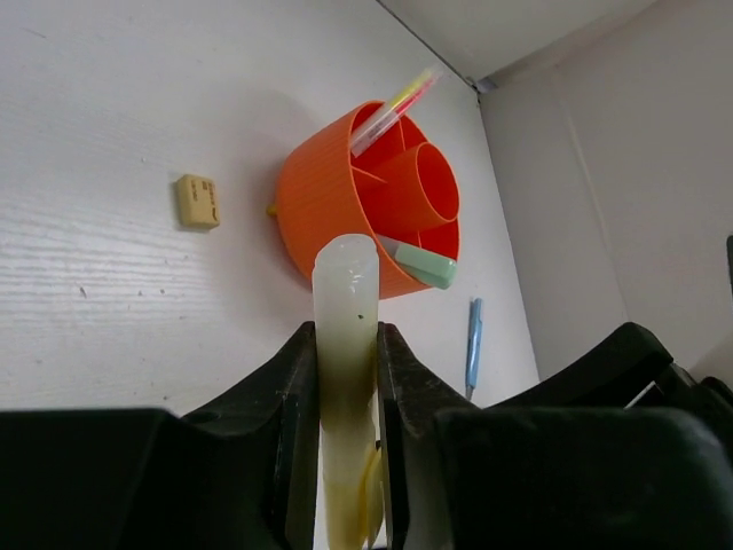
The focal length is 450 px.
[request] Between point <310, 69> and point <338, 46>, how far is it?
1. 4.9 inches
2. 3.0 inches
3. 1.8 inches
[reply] 2
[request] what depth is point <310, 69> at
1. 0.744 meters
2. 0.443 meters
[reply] 2
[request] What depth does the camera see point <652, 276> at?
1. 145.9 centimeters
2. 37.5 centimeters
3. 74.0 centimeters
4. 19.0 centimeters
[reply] 3
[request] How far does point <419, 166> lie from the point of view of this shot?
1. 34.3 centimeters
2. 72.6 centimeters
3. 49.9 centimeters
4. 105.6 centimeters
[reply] 1
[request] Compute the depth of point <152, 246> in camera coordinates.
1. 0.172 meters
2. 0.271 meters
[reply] 2
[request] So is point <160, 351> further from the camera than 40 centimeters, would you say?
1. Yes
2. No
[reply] 2
